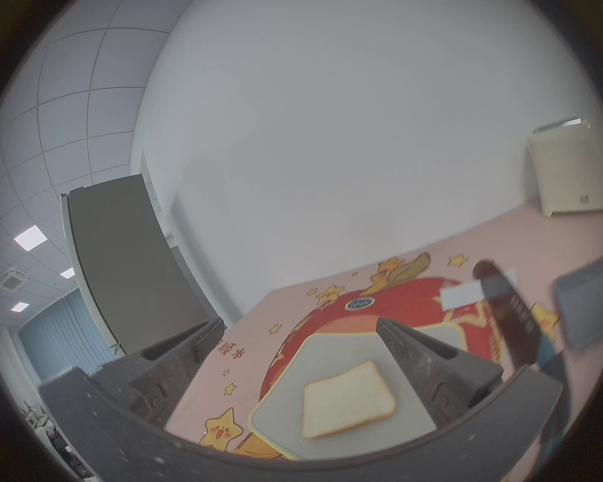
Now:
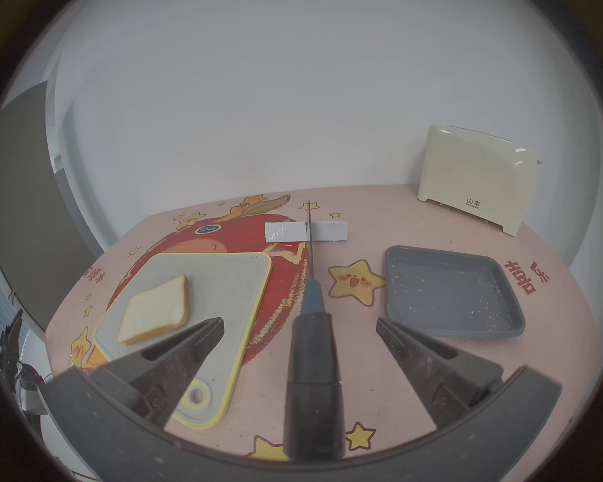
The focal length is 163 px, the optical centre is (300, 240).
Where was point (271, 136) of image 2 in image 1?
[295, 219]
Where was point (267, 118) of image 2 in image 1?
[291, 203]
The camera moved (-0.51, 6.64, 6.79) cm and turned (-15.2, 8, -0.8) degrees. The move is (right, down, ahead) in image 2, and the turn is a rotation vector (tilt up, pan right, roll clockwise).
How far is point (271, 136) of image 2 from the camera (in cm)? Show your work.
In image 1: (295, 219)
Lens distortion: too large to triangulate
Estimated depth ≈ 32.7 cm
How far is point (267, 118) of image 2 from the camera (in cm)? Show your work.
In image 1: (291, 203)
Lens distortion: too large to triangulate
Estimated depth ≈ 30.2 cm
